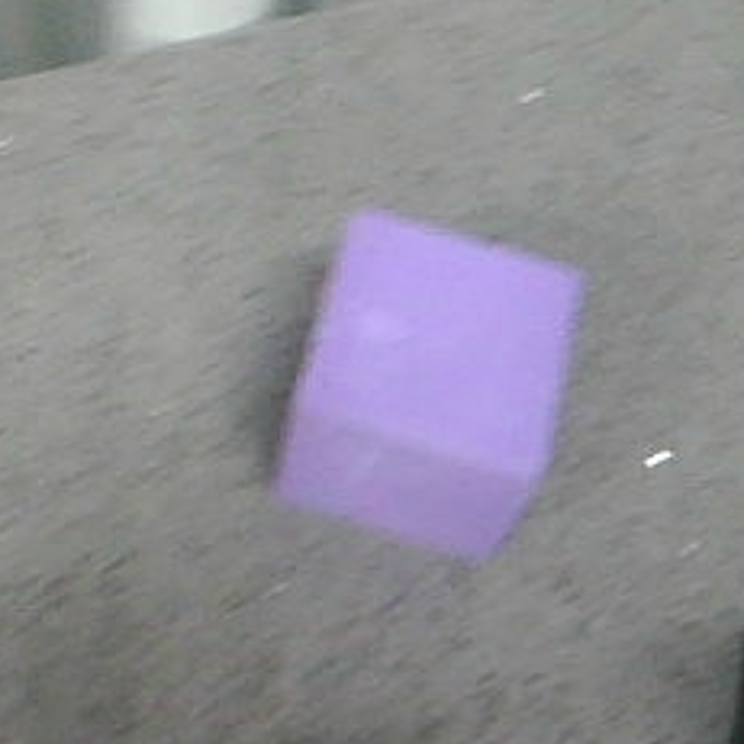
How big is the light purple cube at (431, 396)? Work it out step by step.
Real size ≈ 7.8 cm
Opposite edges: (391, 533), (476, 243)
Size in pixels = √((476 − 391)² + (533 − 243)²) = 302 px
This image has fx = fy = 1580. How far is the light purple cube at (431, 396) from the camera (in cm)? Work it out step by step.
Distance = focal length × real size / size in pixels = 1580 × 7.8 / 302 = 40.8 cm
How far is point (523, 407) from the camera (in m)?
0.37
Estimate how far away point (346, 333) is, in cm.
37.8
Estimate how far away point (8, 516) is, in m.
0.41
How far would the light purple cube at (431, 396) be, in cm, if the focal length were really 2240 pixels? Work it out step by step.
Distance = focal length × real size / size in pixels = 2240 × 7.8 / 302 = 57.9 cm
